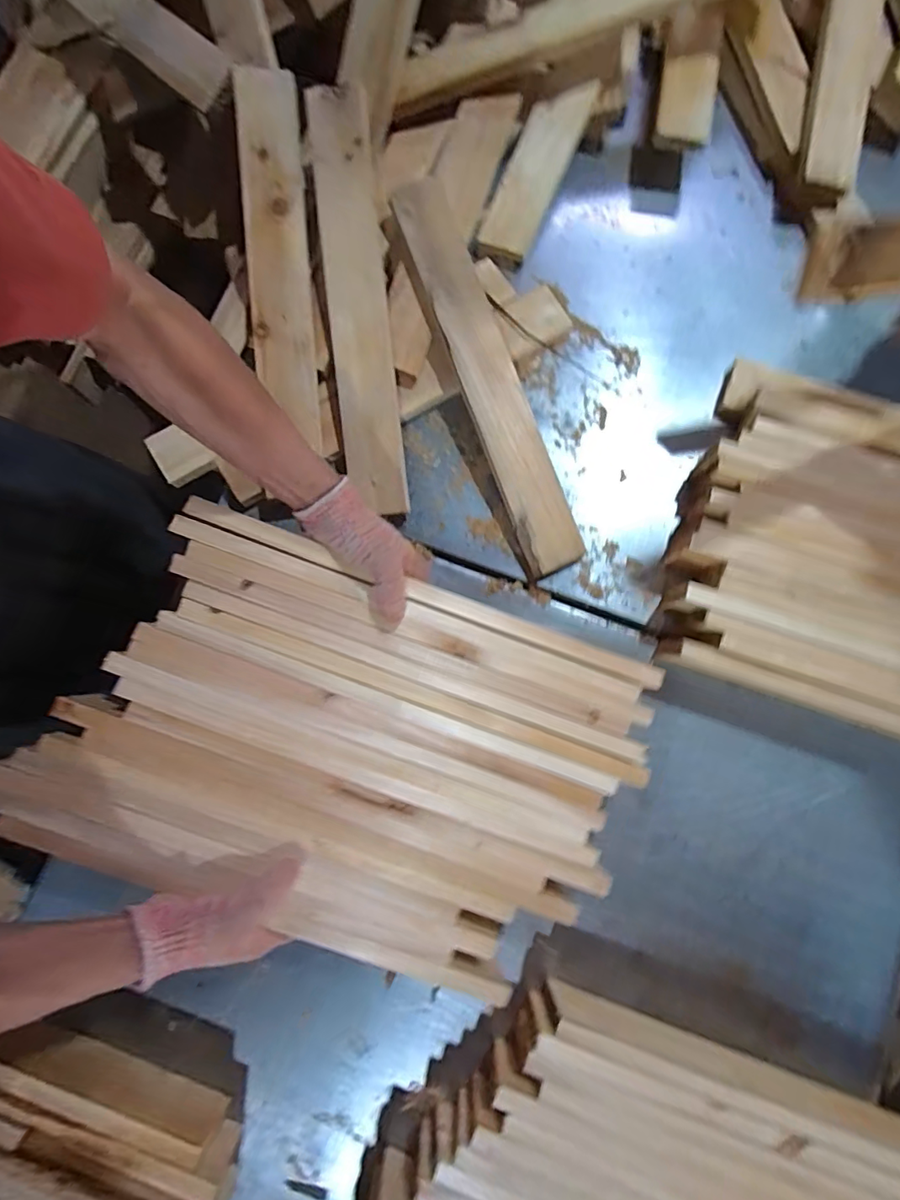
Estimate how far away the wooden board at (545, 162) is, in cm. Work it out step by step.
Edges: (583, 84), (500, 265)
True size ≈ 25.6 cm
Size in pixels = √((583 − 500)² + (265 − 84)²) = 199 px
Focal length ≈ 520 px
Depth = focal length × true size / size in pixels = 520 × 25.6 / 199 = 66.9 cm
